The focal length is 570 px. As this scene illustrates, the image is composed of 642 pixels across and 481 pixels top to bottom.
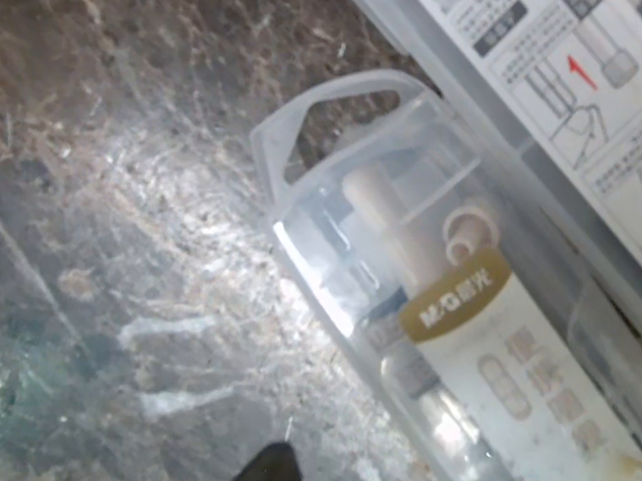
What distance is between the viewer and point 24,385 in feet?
0.551

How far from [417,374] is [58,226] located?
0.290 ft

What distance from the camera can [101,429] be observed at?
0.164 meters

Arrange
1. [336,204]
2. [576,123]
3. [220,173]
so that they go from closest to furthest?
[576,123]
[336,204]
[220,173]

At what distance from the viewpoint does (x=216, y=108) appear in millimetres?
127

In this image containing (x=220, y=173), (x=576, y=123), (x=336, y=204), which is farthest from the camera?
(x=220, y=173)

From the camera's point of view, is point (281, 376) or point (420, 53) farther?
point (281, 376)

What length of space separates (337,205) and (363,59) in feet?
0.091

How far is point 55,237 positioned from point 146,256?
0.85 inches

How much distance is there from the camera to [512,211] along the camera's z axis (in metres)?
0.092

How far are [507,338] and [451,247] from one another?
18 millimetres

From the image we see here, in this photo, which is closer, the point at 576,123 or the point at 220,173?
the point at 576,123

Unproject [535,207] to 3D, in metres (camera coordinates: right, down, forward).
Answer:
(0.035, -0.005, 0.090)

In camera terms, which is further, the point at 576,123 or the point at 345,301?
the point at 345,301

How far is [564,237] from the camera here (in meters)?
0.089

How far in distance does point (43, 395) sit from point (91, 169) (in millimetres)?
55

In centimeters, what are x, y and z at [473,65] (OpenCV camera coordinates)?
(2.3, -2.6, 8.5)

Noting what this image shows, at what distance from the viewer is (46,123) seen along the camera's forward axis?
144mm

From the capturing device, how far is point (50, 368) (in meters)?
0.164

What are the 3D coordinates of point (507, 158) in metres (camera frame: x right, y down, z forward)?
(0.030, -0.012, 0.089)

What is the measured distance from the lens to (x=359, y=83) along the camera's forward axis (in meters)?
0.110

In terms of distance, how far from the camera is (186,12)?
12.4 centimetres
